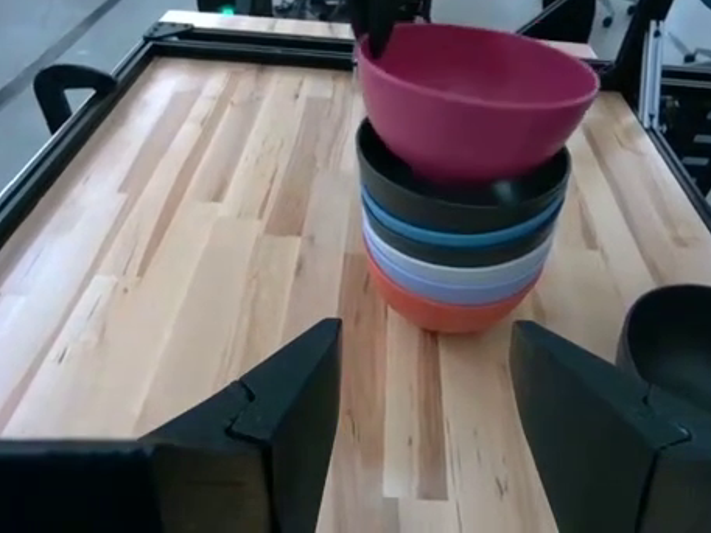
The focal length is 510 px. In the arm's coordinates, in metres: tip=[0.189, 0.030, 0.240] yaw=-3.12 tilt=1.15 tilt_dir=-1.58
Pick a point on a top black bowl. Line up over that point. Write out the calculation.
Top black bowl: at (464, 209)
Going straight down, the gripper lands: below the picture
Offset right in the picture ~ 0.043 m
Offset up in the picture ~ 0.177 m
Picture right, in the arm's axes = (cos(yaw), sin(yaw)) = (cos(-3.12), sin(-3.12)) = (-1.000, -0.022)
Picture up, in the arm's axes = (-sin(yaw), cos(yaw)) = (0.022, -1.000)
Move = offset right * picture right + offset up * picture up = 0.043 * (-1.000, -0.022) + 0.177 * (0.022, -1.000) = (-0.039, -0.178) m
New position = tip + move = (0.189, 0.030) + (-0.039, -0.178) = (0.150, -0.148) m
Length of the move = sqrt((-0.039)**2 + (-0.178)**2) = 0.182 m
Lined up before moving (within 0.02 m)? 0.182 >= 0.02, so no
